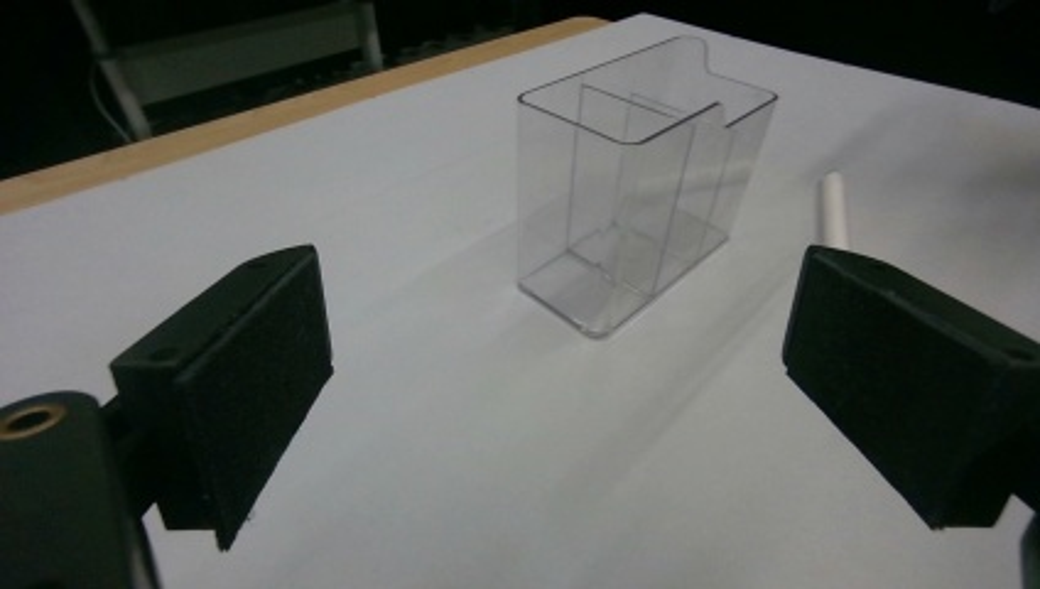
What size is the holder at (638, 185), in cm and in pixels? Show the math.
True size ≈ 12.9 cm
Edge pixels: (647, 47), (647, 303)
Apparent size = 303 - 47 = 256 px
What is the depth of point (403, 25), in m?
2.306
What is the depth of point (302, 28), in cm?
166.1
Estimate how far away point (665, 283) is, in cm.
28.1
